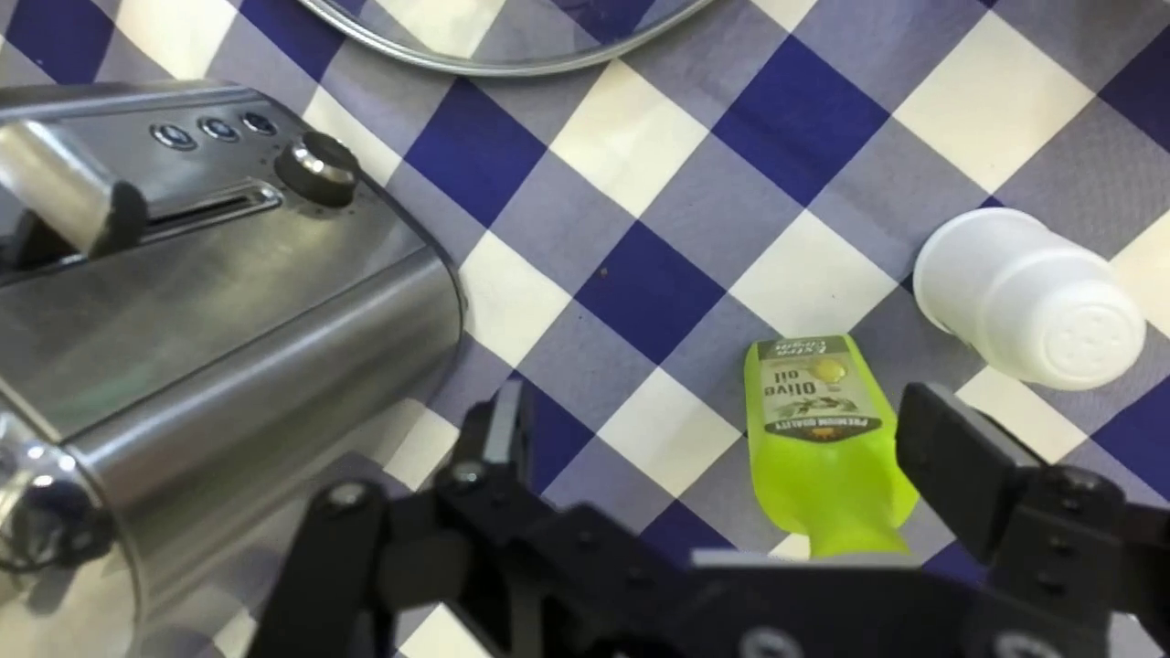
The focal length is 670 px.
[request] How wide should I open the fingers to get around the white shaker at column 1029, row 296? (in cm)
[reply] 3.9 cm
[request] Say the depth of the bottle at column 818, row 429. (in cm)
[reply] 18.1 cm
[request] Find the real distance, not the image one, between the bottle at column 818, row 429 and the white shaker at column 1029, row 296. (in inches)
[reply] 2.5 in
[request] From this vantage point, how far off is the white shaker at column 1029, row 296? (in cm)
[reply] 17.4 cm
